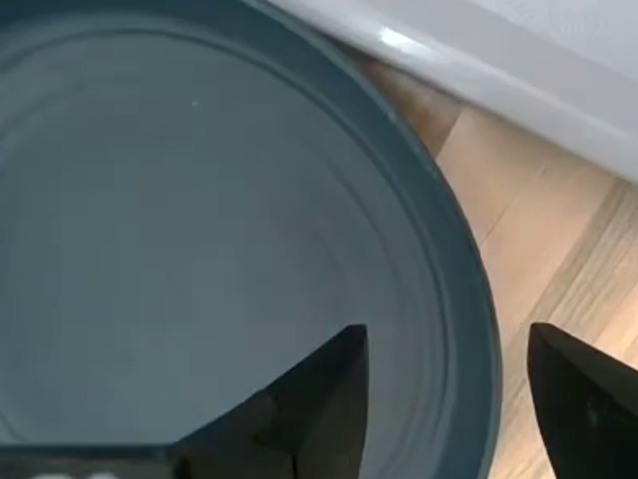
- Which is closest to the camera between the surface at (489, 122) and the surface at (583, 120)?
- The surface at (583, 120).
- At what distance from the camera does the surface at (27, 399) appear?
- 175 millimeters.
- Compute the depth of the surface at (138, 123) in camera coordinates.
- 151 millimeters.
